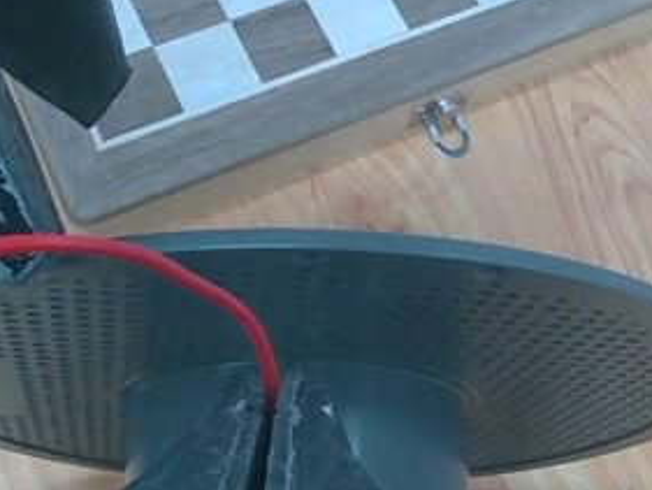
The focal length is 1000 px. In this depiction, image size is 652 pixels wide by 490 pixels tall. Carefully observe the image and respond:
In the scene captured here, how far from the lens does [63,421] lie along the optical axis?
0.222m

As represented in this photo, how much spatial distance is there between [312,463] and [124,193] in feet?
0.826

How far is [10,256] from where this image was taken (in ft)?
0.476

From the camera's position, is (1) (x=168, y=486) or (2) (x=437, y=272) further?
(2) (x=437, y=272)

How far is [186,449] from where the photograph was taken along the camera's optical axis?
0.110 meters

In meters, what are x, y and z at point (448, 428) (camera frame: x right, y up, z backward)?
(0.025, -0.037, -0.202)

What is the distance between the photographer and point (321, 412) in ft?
0.406

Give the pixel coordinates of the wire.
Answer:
(24, 247)

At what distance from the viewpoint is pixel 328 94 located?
367 millimetres

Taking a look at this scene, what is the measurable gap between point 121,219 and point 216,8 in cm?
9.1

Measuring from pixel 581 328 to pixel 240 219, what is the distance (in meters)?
0.207

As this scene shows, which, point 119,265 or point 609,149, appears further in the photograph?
point 609,149

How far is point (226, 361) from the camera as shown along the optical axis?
7.48 inches

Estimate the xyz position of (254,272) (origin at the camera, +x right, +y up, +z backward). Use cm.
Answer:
(-1.2, -0.5, -16.1)

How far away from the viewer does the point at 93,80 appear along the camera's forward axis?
18.0 centimetres

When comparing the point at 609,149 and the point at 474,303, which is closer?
the point at 474,303

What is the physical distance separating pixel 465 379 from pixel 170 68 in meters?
0.206

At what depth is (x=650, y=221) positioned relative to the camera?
0.387 metres
